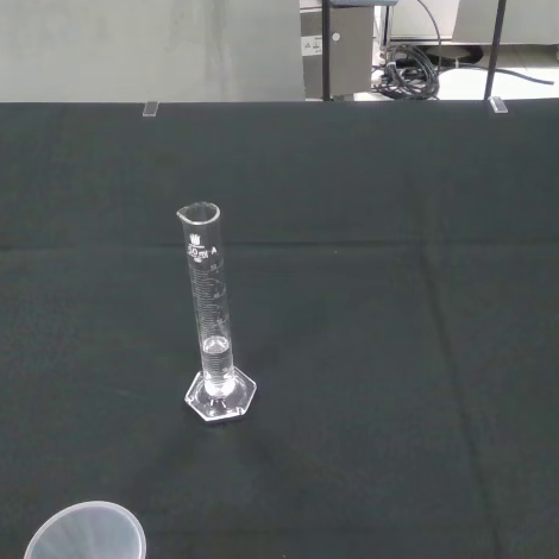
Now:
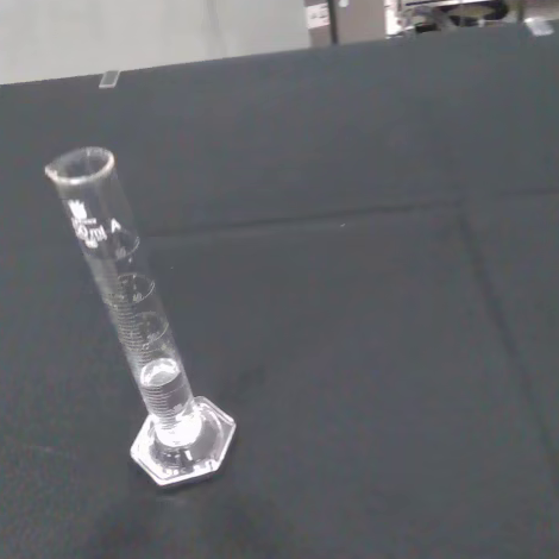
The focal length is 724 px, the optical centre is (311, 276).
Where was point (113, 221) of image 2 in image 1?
[213, 248]
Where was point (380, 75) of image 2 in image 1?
[369, 132]
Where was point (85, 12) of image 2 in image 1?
[99, 18]
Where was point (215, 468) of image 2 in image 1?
[243, 412]
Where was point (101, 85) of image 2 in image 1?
[144, 113]
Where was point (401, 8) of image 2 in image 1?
[386, 43]
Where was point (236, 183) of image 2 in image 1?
[255, 210]
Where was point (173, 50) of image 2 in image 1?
[175, 61]
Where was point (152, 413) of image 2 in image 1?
[206, 372]
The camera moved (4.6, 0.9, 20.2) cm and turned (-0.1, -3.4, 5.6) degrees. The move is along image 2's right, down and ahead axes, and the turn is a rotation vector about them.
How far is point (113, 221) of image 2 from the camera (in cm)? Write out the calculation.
Match in image 1: (213, 248)
Lens distortion: small
Without the rotation = (213, 248) rotated by (0.1, 3.4, -5.6) degrees = (254, 254)
Parallax in x = 254 - 113 = 141 px
Pixels from centre = 254 - 311 = -57 px
Depth = (focal length × move right - pixels from centre × move ahead) / parallax = (724 × 4.6 - (-57) × 20.2) / 141 = (3330.4 - (-1151.4)) / 141 = 4481.8 / 141 = 31.8 cm
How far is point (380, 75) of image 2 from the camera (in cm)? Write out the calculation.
Match in image 1: (369, 132)
Lens distortion: small
Without the rotation = (369, 132) rotated by (0.1, 3.4, -5.6) degrees = (398, 123)
Parallax in y = 123 - 75 = 48 px
Pixels from centre = 123 - 276 = -153 px
Depth = (focal length × move down - pixels from centre × move ahead) / parallax = (724 × 0.9 - (-153) × 20.2) / 48 = (651.6 - (-3090.6)) / 48 = 3742.2 / 48 = 78.0 cm
